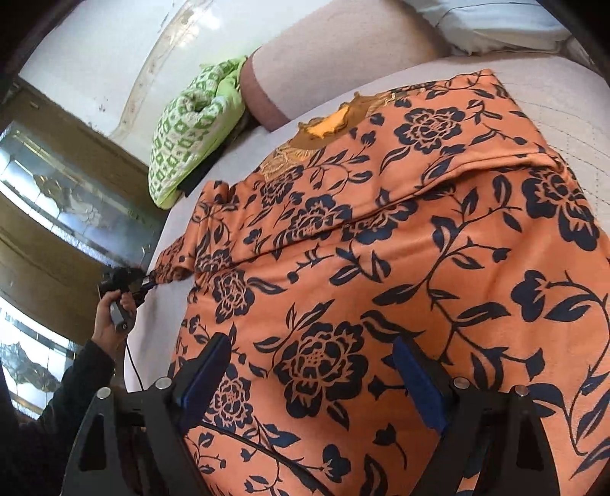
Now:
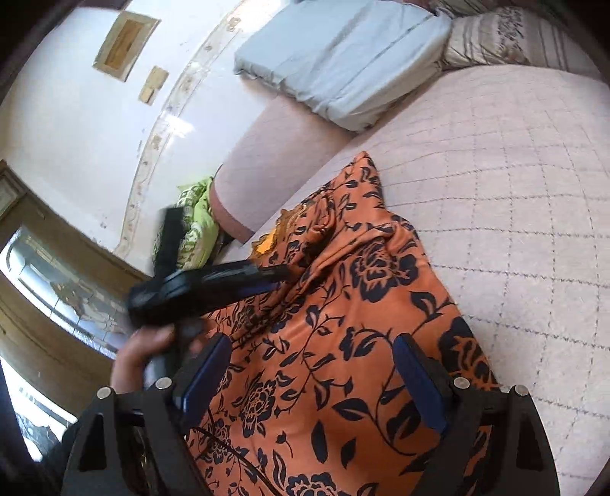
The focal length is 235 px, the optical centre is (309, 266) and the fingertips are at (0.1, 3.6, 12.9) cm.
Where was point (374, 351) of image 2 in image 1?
[585, 319]
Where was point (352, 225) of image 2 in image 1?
[511, 136]
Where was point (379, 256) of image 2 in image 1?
[570, 191]
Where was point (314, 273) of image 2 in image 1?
[452, 172]
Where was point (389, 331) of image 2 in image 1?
[605, 297]
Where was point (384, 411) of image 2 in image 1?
[581, 405]
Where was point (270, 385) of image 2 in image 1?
[349, 333]
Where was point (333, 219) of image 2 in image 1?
[464, 120]
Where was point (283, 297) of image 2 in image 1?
[386, 191]
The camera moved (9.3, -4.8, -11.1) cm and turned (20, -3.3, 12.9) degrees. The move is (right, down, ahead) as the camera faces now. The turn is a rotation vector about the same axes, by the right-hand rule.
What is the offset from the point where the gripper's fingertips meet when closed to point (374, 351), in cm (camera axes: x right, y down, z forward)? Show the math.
In image 1: (585, 319)
Lens distortion: too large to triangulate
Depth by eye ≈ 15.3 cm
Right of the camera ≈ 4.6 cm
Down from the camera ≈ 5.9 cm
From the fingertips = (right, down, depth) − fingertips = (4.6, 5.9, 15.3) − (0.1, 3.6, 12.9) = (4.5, 2.3, 2.4) cm
Between the fingers? no
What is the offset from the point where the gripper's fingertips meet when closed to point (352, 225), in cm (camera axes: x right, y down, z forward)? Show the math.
In image 1: (511, 136)
Lens distortion: too large to triangulate
Depth by eye ≈ 24.6 cm
Right of the camera ≈ 4.7 cm
Down from the camera ≈ -4.5 cm
From the fingertips = (right, down, depth) − fingertips = (4.7, -4.5, 24.6) − (0.1, 3.6, 12.9) = (4.6, -8.1, 11.7) cm
Between the fingers? no
